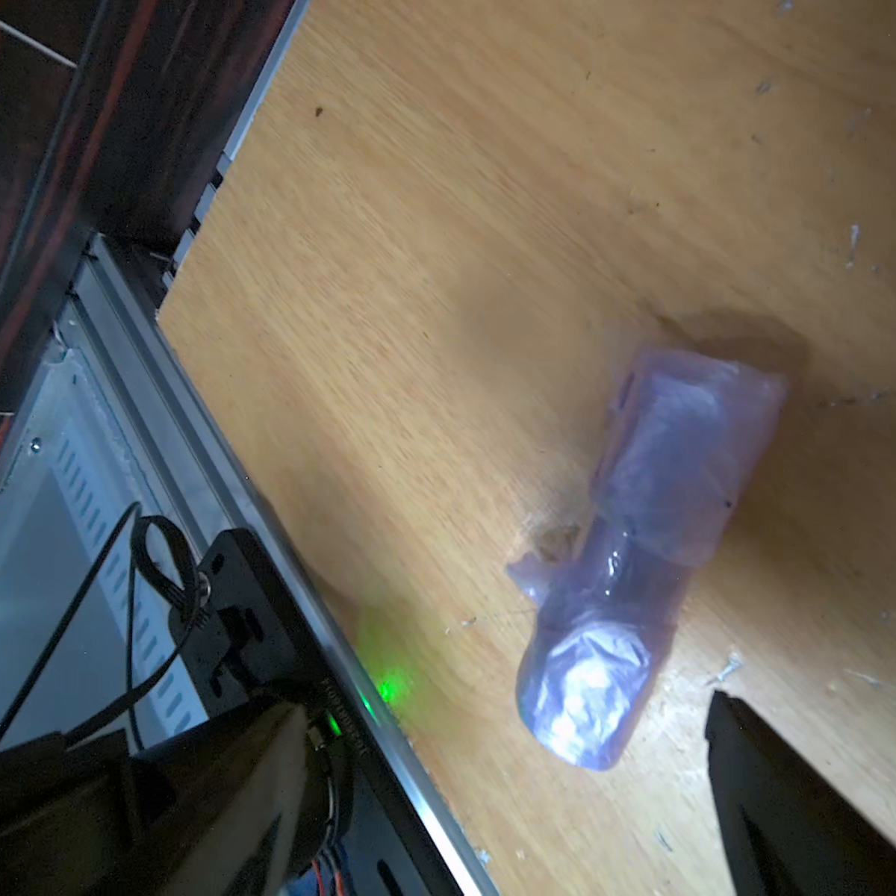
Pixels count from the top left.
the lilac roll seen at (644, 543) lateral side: Right.
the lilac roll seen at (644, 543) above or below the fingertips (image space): Above.
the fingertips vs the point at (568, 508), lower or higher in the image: Lower.
